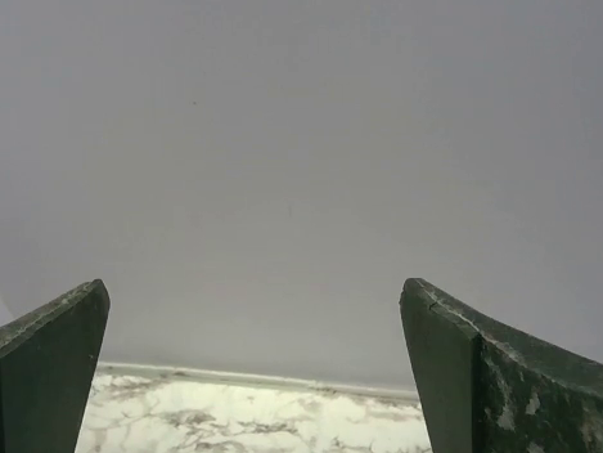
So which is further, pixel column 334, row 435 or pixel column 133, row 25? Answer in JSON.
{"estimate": "pixel column 334, row 435"}

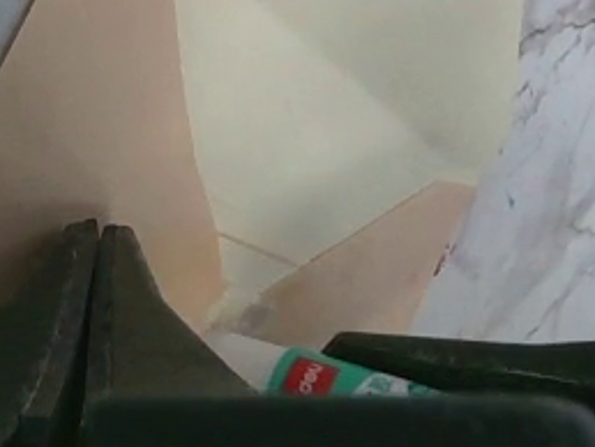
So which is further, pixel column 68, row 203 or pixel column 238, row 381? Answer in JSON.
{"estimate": "pixel column 68, row 203"}

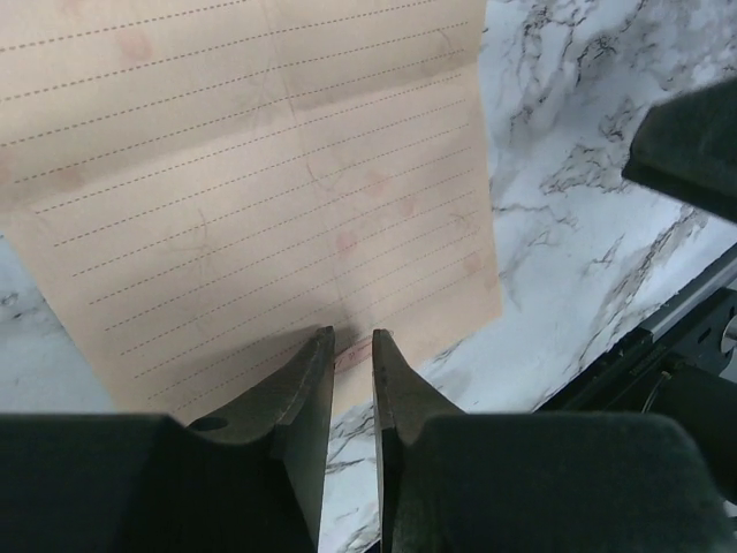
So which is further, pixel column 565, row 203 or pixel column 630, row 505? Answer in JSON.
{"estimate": "pixel column 565, row 203"}

